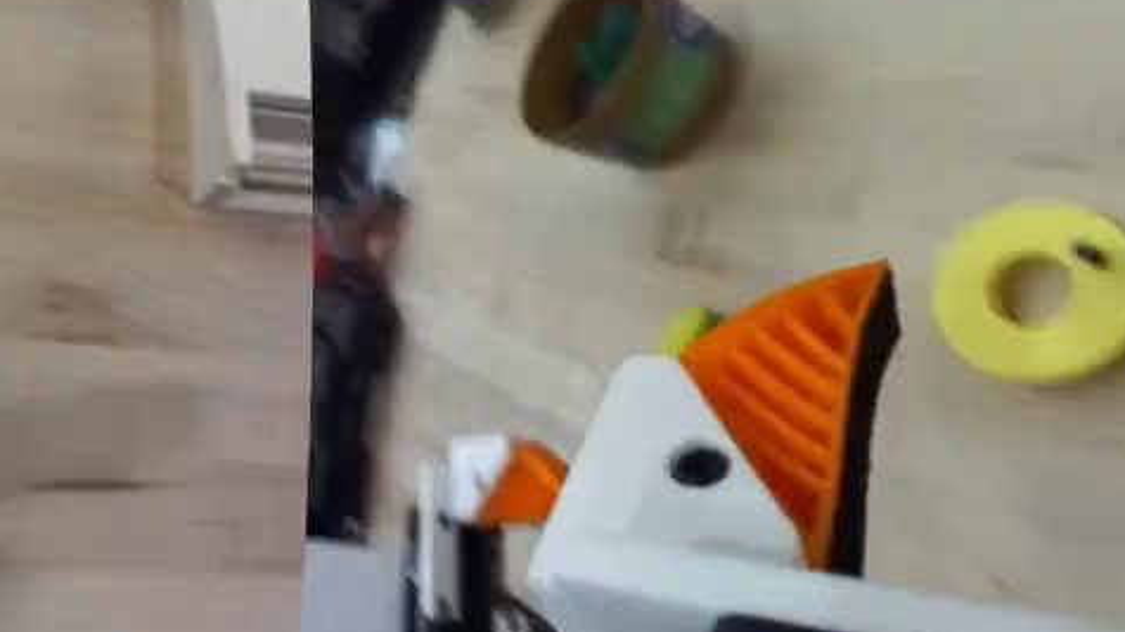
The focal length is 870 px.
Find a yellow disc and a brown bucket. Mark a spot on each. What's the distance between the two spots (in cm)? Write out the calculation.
Yellow disc: at (1050, 351), depth ≈ 35.6 cm
Brown bucket: at (659, 114), depth ≈ 43.6 cm
Difference across the image ≈ 17.9 cm
Depth difference = 43.6 - 35.6 = 8.0 cm
Distance = √(difference across the image² + depth difference²) = √(17.9² + 8.0²) = 19.6 cm
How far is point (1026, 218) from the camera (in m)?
0.373
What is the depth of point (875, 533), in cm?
37.1
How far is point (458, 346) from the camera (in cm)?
46.8
